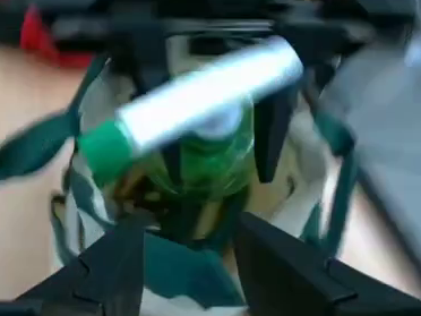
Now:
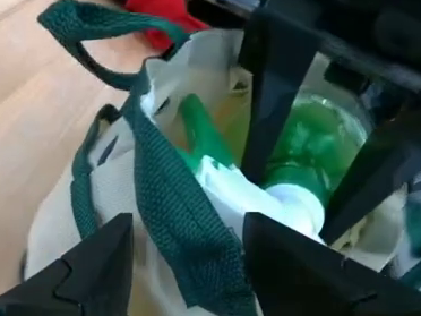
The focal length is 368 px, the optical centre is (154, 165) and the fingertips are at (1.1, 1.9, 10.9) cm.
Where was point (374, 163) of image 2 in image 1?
[268, 106]
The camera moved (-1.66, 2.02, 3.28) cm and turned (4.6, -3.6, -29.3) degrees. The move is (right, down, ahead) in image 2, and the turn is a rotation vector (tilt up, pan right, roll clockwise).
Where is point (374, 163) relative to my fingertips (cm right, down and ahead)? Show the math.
In image 1: (268, 106)
Lens distortion: small
Corrected for the turn = (268, 106) rotated by (-4.6, 3.6, 29.3) degrees = (300, 204)
Disparity in x = 300 − 374 = -74 px
Pixels from centre = 300 − 154 = 146 px
Depth = (focal length × move right − pixels from centre × move ahead) / disparity = (368 × (-1.66) − 146 × 3.28) / (-74) = (-610.88 − 478.88) / (-74) = -1089.76 / (-74) = 14.7 cm
Right of the camera = (x − centre x) × depth / focal length = (374 − 154) × 14.7 / 368 = 8.8 cm
Down from the camera = (y − centre y) × depth / focal length = (163 − 165) × 14.7 / 368 = -0.1 cm
From the fingertips = (right, down, depth) − fingertips = (8.8, -0.1, 14.7) − (1.1, 1.9, 10.9) = (7.7, -2.0, 3.8) cm
Is that point where the fingertips would close? no
